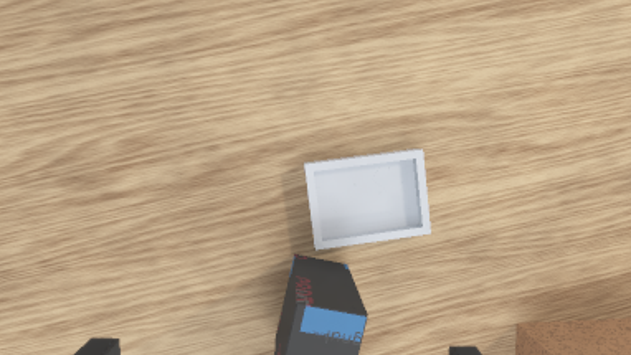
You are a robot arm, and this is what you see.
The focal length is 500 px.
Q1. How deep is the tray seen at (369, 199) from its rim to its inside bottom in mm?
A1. 9

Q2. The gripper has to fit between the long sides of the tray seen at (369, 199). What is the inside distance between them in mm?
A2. 49

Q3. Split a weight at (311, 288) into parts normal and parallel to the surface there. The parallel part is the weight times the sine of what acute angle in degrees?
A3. 90

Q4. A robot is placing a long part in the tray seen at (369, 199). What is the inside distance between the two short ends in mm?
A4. 71

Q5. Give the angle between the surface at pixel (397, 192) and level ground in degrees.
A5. 0

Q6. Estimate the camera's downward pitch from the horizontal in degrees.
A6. 83

